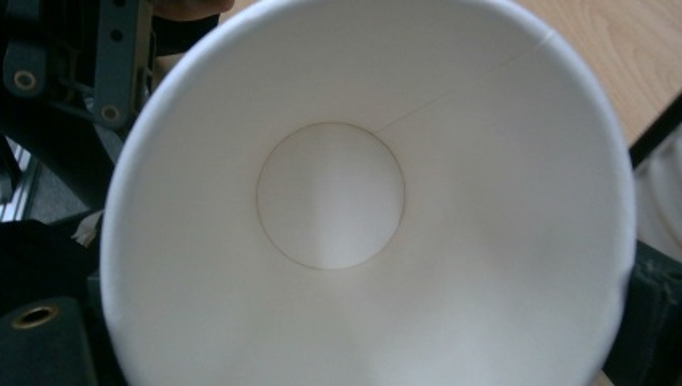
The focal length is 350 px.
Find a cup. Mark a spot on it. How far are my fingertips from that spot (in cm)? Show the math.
Where the fingertips would meet: pixel (368, 213), depth ≈ 11.2 cm
Cup: pixel (330, 197), depth ≈ 12.9 cm
Forward = object depth - fingertip depth = 12.9 - 11.2 = 1.7 cm
Right of the fingertips ≈ -1.2 cm
Down from the fingertips ≈ -0.5 cm
Total distance = sqrt(forward^2 + right^2 + down^2) = sqrt(1.7^2 + (-1.2)^2 + (-0.5)^2) = 2.1 cm
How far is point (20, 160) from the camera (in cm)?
107.8
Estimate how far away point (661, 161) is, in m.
0.113
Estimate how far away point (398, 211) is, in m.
0.130
